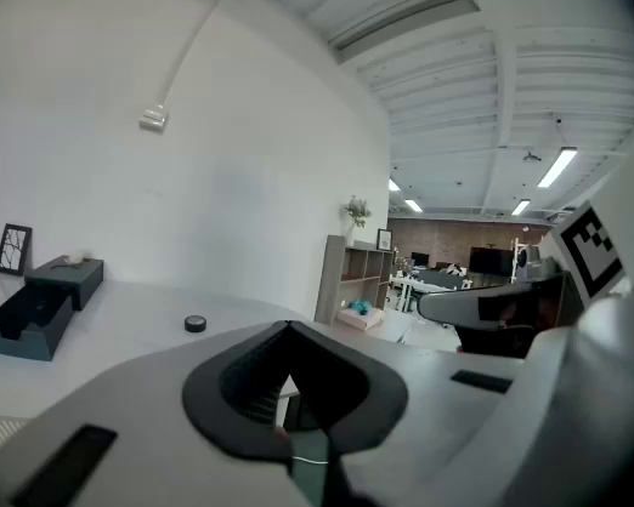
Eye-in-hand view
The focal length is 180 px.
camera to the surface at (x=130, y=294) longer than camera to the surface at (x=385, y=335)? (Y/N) N
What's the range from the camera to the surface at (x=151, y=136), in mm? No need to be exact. 383
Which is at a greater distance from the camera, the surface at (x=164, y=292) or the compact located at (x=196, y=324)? surface at (x=164, y=292)
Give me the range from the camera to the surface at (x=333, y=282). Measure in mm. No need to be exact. 1094
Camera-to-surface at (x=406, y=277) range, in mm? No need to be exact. 3563
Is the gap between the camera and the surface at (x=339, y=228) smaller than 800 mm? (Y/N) N
